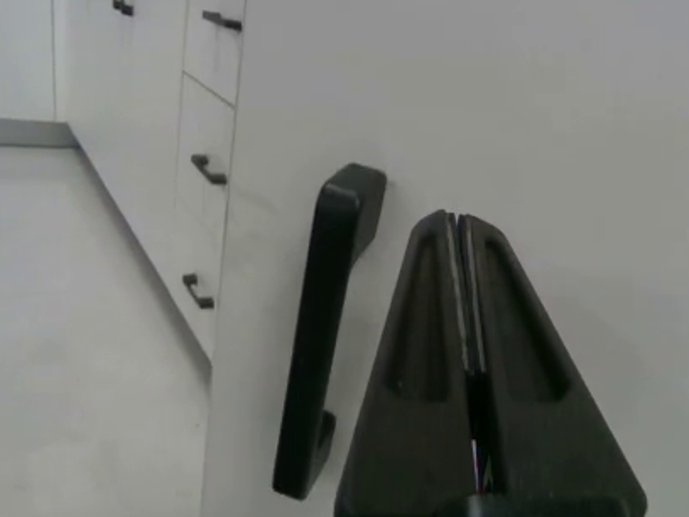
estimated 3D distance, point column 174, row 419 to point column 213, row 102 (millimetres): 565
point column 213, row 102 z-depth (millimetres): 869
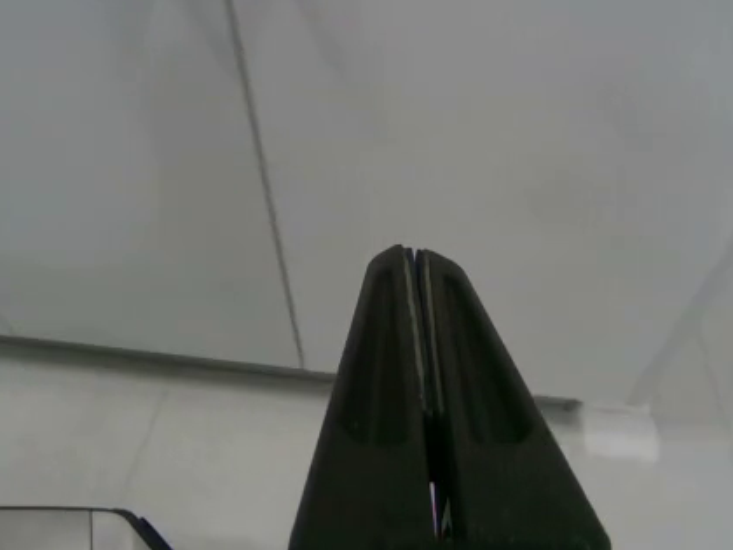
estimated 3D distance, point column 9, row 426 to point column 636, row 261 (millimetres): 819
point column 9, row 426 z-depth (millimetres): 788
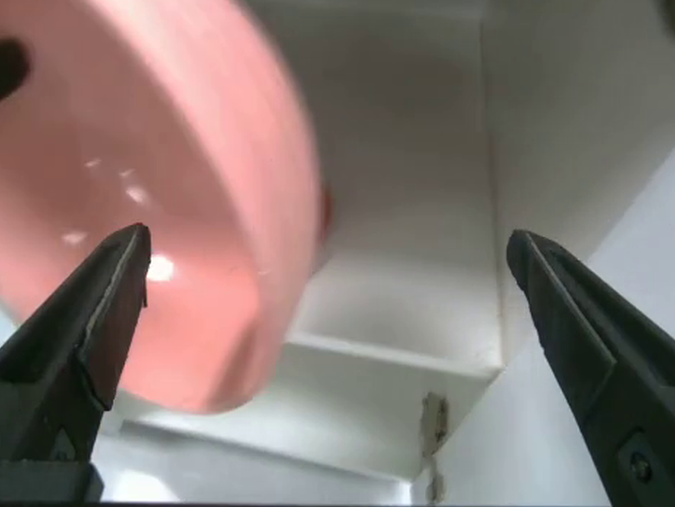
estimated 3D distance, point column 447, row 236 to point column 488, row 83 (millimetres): 226
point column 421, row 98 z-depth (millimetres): 572
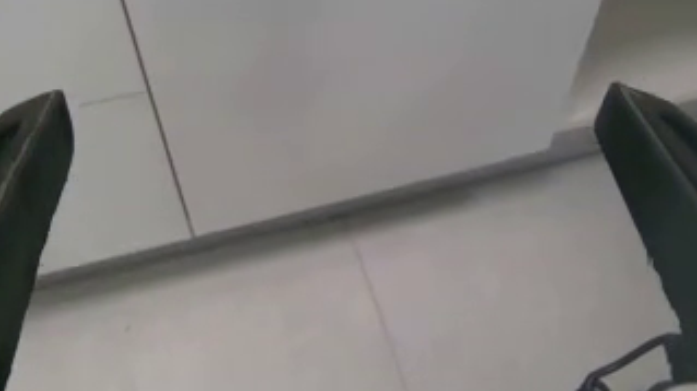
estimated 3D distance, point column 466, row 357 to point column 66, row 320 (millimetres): 433
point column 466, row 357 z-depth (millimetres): 774
